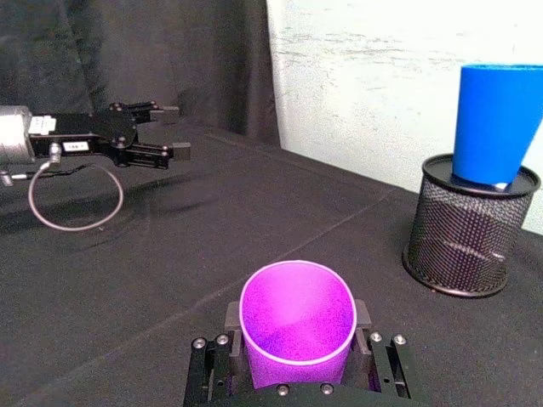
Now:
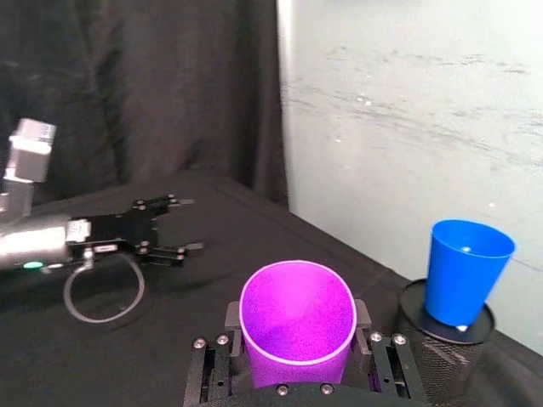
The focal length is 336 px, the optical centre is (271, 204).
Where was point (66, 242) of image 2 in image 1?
[28, 135]
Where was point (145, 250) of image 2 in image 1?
[123, 144]
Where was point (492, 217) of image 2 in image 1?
hidden
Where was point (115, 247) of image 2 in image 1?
[87, 146]
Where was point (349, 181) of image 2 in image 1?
[345, 131]
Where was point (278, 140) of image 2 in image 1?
[269, 95]
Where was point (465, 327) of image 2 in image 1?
[503, 185]
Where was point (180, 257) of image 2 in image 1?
[164, 153]
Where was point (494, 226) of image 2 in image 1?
hidden
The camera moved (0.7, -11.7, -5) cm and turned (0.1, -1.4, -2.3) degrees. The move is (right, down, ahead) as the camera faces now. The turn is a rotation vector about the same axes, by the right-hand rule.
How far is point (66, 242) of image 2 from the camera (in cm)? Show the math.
Match in image 1: (28, 135)
Lens distortion: small
With the camera's turn undone = (28, 135) rotated by (-0.1, 1.4, 2.3) degrees = (43, 127)
Parallax in y = 127 − 242 = -115 px
Pixels from centre = 127 − 204 = -77 px
Depth = (focal length × move down − pixels from centre × move ahead) / parallax = (336 × (-11.7) − (-77) × (-5)) / (-115) = (-3931.2 − 385) / (-115) = -4316.2 / (-115) = 37.5 cm
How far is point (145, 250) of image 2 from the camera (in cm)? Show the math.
Match in image 1: (123, 144)
Lens distortion: small
With the camera's turn undone = (123, 144) rotated by (-0.1, 1.4, 2.3) degrees = (135, 140)
Parallax in y = 140 − 250 = -110 px
Pixels from centre = 140 − 204 = -64 px
Depth = (focal length × move down − pixels from centre × move ahead) / parallax = (336 × (-11.7) − (-64) × (-5)) / (-110) = (-3931.2 − 320) / (-110) = -4251.2 / (-110) = 38.6 cm
